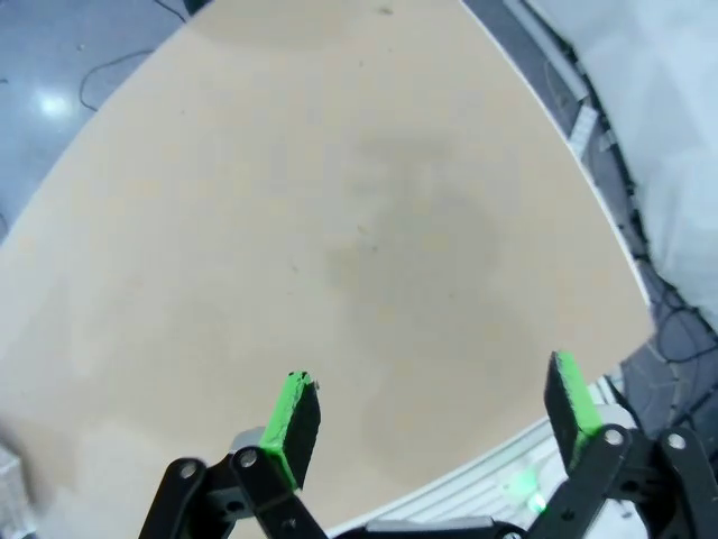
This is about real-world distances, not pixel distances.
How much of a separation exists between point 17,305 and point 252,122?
1.469ft

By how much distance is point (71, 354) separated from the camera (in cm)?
45.8

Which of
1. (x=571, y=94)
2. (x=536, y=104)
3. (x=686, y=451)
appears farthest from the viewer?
(x=571, y=94)

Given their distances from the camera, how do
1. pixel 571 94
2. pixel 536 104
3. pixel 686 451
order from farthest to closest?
pixel 571 94 > pixel 536 104 > pixel 686 451

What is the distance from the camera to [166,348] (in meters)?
0.440

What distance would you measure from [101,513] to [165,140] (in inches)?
22.19

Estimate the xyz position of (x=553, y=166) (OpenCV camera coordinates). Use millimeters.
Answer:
(209, -120, 381)

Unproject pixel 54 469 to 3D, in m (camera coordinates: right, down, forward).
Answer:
(-0.489, 0.307, 0.490)

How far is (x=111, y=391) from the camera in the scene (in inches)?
17.94

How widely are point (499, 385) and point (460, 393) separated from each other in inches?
1.72

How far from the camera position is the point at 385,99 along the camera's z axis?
15.35 inches

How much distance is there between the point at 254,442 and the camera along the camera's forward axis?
9.9 cm

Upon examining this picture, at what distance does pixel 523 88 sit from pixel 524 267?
19.1 cm

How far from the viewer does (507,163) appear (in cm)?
38.6

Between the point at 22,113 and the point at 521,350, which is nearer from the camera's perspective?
the point at 521,350

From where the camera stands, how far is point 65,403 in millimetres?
469

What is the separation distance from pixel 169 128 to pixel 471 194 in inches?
13.37

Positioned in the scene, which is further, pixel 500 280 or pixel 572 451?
pixel 500 280

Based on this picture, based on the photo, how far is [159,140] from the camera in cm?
41.5

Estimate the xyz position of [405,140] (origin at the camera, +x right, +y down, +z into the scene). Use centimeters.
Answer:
(5.3, -14.2, 39.3)

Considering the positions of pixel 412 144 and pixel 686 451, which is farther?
pixel 412 144

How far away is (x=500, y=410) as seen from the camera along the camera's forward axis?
1.353 ft

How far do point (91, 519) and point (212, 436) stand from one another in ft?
1.106
